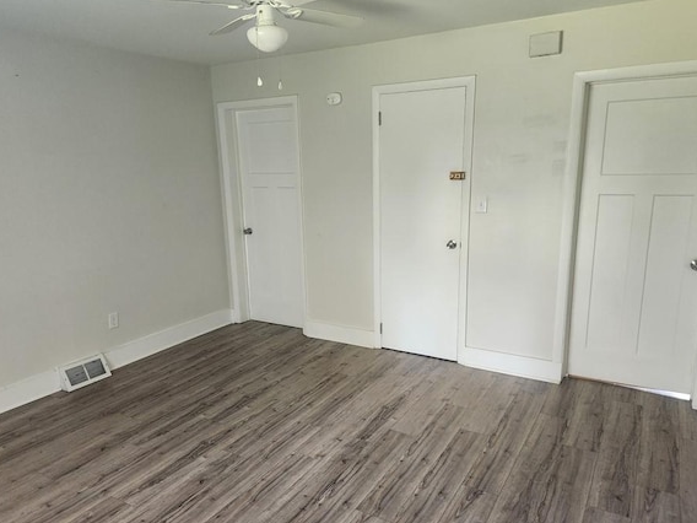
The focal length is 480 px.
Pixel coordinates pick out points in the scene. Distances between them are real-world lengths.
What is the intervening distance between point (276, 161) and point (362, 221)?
1145 mm

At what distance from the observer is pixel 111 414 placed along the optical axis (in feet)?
10.6

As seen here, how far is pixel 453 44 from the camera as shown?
11.5 ft

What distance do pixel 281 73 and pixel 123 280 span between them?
221 centimetres

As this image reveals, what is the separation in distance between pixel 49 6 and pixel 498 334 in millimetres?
3575

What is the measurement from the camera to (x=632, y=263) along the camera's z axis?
3257mm

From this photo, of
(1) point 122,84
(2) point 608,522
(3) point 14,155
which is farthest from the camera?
(1) point 122,84

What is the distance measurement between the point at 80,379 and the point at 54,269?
85cm

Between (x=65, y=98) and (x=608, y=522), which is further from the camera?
(x=65, y=98)

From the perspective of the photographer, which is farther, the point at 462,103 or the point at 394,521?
the point at 462,103

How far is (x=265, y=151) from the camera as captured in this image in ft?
15.4

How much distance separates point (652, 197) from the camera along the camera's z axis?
10.3 feet

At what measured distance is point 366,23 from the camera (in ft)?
10.6

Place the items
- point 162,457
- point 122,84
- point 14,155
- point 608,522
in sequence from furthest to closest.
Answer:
point 122,84 → point 14,155 → point 162,457 → point 608,522

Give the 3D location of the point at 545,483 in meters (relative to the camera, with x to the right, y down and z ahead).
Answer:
(1.00, 1.13, 2.44)

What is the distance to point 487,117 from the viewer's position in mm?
3461

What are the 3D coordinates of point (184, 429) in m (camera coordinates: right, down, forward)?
(-1.03, 1.06, 3.01)

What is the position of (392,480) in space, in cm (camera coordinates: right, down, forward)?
(23, 114, 248)

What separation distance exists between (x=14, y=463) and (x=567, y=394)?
3.48m

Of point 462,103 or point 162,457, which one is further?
point 462,103

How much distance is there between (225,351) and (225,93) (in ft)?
7.86

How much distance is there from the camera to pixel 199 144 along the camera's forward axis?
4573 mm

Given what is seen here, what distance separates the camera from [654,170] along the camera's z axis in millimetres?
3100
